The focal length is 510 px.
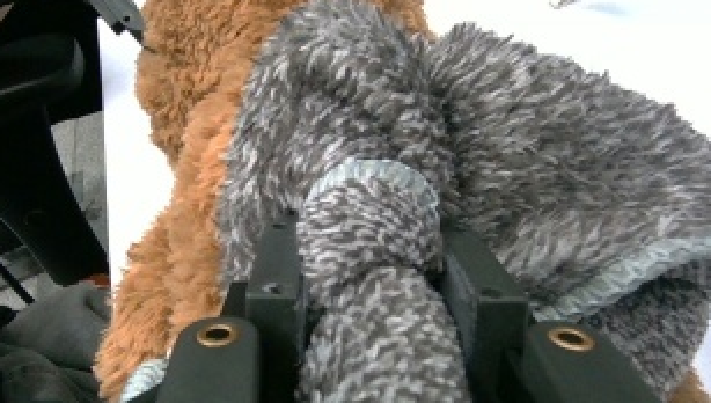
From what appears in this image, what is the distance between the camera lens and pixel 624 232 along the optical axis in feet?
0.321

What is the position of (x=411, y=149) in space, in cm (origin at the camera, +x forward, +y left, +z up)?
(9.8, -1.0, 1.0)

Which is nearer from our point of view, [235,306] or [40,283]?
[235,306]

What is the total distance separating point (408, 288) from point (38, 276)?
4.693ft

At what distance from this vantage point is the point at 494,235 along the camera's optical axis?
11.5cm

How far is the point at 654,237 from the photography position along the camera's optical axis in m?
0.096

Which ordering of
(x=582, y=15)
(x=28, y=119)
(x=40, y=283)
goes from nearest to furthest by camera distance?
(x=582, y=15), (x=28, y=119), (x=40, y=283)

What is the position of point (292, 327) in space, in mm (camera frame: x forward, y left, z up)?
(72, 9, -18)

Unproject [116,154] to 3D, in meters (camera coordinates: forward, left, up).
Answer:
(0.337, 0.165, 0.033)

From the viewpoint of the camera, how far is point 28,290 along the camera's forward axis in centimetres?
120.7

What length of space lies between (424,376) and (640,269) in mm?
50

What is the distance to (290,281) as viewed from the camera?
0.248 ft

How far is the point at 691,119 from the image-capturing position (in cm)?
24.7

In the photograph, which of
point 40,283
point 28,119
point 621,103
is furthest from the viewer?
point 40,283

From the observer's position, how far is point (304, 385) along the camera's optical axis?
7.1 centimetres

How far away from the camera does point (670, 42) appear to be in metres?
0.283

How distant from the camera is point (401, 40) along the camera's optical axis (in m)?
0.119

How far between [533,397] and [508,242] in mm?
50

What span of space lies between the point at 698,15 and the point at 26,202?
53.5 cm

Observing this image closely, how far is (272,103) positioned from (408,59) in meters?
0.032

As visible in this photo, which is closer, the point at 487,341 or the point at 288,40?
the point at 487,341

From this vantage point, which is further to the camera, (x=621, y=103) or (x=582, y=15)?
(x=582, y=15)
